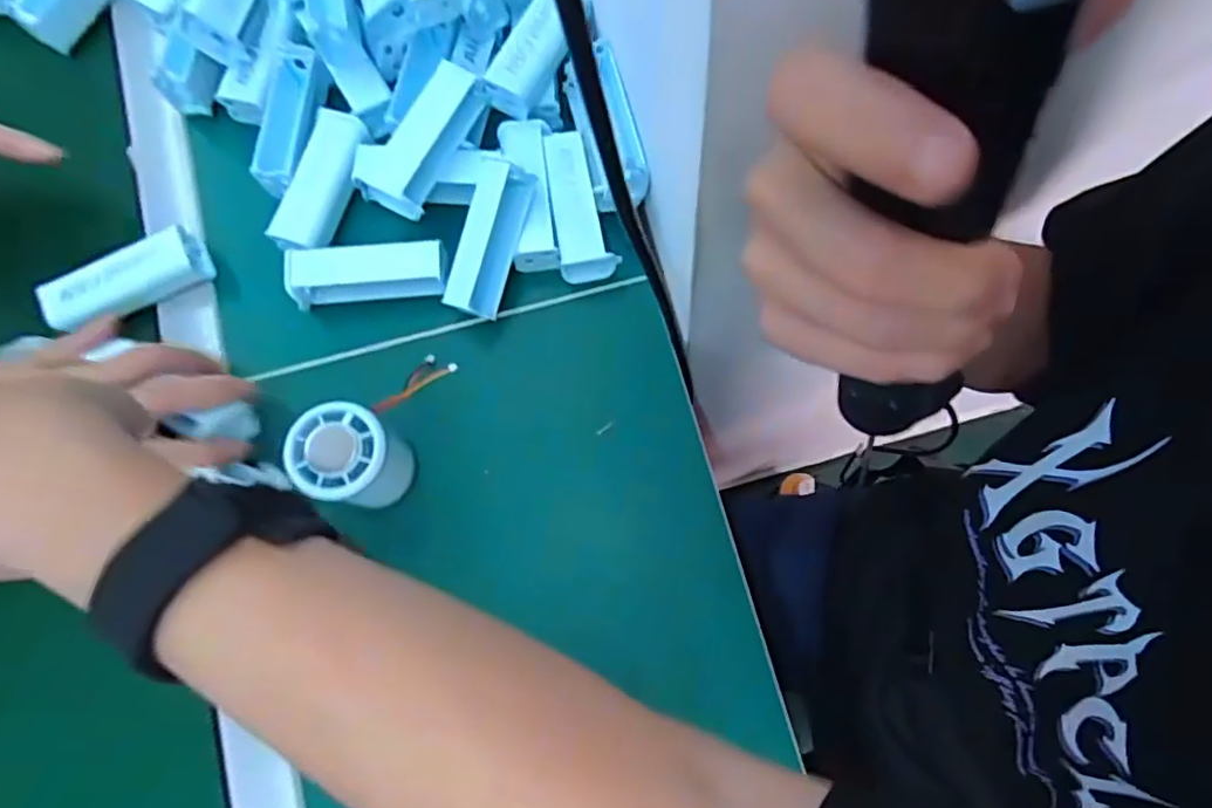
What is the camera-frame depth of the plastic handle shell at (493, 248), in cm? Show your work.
Opposite edges: (511, 164), (467, 316)
Real size across the view ≈ 10.4 cm
Apparent size = √((511 − 467)² + (316 − 164)²) = 158 px
Focal length ≈ 660 px
Depth = focal length × real size ÷ apparent size = 660 × 10.4 ÷ 158 = 43.4 cm
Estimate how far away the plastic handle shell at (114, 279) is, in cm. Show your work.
Opposite edges: (42, 317), (205, 247)
Real size across the view ≈ 12.0 cm
Apparent size = √((205 − 42)² + (317 − 247)²) = 177 px
Depth = focal length × real size ÷ apparent size = 660 × 12.0 ÷ 177 = 44.7 cm
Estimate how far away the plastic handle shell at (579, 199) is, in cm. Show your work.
Opposite edges: (569, 131), (591, 284)
Real size across the view ≈ 10.9 cm
Apparent size = √((591 − 569)² + (284 − 131)²) = 155 px
Depth = focal length × real size ÷ apparent size = 660 × 10.9 ÷ 155 = 46.4 cm
